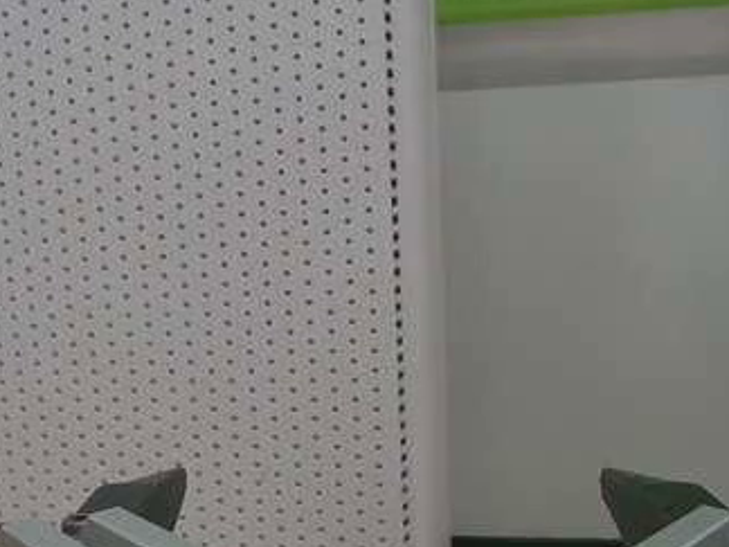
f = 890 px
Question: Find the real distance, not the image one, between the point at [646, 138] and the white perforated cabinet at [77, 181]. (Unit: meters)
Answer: 0.74 metres.

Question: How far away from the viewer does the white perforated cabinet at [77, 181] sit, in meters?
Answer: 0.71 metres.

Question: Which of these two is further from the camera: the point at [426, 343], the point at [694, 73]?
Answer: The point at [694, 73].

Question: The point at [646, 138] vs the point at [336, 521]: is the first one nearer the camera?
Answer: No.

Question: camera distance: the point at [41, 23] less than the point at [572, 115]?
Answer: Yes.

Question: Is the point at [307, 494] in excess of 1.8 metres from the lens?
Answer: No.

